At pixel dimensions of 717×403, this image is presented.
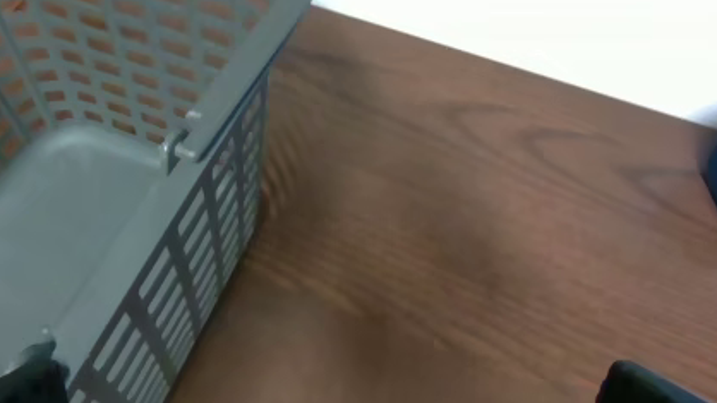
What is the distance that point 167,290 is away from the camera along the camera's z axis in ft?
0.941

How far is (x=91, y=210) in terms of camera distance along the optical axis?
48.5 cm

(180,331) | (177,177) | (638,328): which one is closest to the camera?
(177,177)

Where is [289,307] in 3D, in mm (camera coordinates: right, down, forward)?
(-61, 92, 480)

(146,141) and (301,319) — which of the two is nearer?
(301,319)

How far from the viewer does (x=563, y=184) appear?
57.4cm

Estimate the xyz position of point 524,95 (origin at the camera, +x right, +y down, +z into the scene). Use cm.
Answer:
(18.5, -12.0, 63.5)

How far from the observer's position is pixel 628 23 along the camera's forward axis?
573 millimetres

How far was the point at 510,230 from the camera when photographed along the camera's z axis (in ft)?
1.773

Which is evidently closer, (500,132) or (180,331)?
(180,331)

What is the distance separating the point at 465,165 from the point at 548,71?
0.175m

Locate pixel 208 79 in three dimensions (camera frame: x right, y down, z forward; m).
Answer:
(-0.112, -0.091, 0.408)

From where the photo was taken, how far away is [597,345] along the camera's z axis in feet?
1.600

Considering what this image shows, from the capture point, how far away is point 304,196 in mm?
540

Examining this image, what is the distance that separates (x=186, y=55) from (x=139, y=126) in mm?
112

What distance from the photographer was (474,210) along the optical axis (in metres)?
0.549

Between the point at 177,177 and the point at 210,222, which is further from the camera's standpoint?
the point at 210,222

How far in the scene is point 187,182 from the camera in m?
0.225

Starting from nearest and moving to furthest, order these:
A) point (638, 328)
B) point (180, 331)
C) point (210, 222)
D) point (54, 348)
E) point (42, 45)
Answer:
point (54, 348), point (210, 222), point (180, 331), point (42, 45), point (638, 328)

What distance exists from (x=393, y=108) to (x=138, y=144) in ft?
0.877

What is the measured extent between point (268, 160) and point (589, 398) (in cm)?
35.7

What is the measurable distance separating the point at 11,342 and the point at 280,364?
0.212m

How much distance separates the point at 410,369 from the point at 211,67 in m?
0.286
